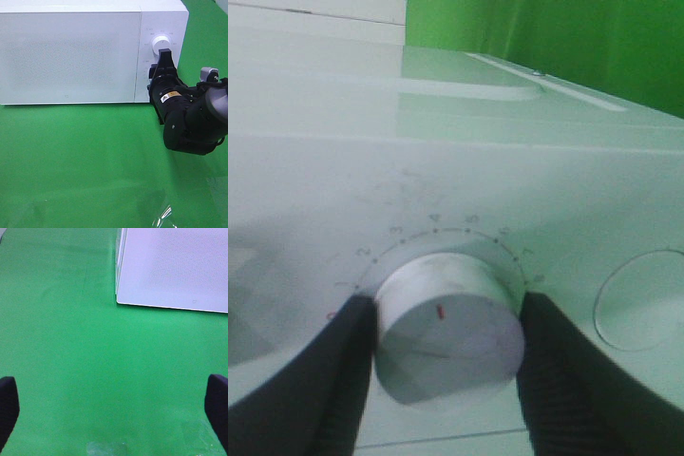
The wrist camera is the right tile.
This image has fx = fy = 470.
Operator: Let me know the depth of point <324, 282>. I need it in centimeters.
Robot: 11.2
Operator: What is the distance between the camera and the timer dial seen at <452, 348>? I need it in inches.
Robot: 4.2
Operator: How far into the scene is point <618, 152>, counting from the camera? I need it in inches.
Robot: 4.7
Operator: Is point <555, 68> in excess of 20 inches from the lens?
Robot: No.
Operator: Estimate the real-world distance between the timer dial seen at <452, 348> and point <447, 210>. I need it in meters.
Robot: 0.031
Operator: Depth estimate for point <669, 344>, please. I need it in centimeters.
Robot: 15.1
